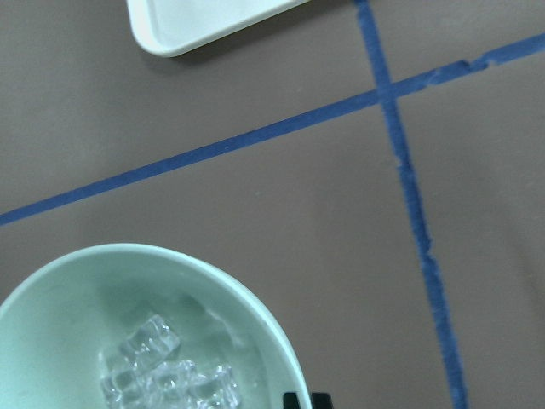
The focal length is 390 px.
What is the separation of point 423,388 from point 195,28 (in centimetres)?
29.3

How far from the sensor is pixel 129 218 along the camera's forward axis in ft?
1.024

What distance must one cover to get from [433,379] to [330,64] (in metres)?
0.211

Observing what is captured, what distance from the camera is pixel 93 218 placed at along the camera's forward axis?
323mm

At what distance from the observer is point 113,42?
325 mm

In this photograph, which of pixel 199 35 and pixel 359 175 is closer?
pixel 359 175

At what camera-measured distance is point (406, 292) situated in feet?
0.803

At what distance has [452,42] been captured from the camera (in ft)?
0.797

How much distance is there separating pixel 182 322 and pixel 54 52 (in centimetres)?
28.5

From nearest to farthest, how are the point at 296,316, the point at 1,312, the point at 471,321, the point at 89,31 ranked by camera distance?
the point at 1,312, the point at 471,321, the point at 296,316, the point at 89,31

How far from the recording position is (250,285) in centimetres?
27.7

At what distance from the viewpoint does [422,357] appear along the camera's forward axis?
240mm

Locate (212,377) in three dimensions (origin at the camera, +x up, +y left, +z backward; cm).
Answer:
(-8.5, 3.0, -19.2)

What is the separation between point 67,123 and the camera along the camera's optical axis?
13.25 inches

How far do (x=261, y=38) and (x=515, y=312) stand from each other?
0.240 meters

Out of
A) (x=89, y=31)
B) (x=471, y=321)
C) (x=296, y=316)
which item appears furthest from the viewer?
(x=89, y=31)

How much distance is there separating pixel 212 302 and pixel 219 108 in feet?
0.506

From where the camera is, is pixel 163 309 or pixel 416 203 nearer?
pixel 163 309

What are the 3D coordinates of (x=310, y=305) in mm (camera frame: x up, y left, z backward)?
(-68, -25, -263)

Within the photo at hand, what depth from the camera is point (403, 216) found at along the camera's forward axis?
24.7cm

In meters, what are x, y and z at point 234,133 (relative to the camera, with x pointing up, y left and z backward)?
(0.051, 0.028, -0.287)

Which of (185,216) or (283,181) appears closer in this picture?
(283,181)

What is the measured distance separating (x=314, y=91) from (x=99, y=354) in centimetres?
20.3
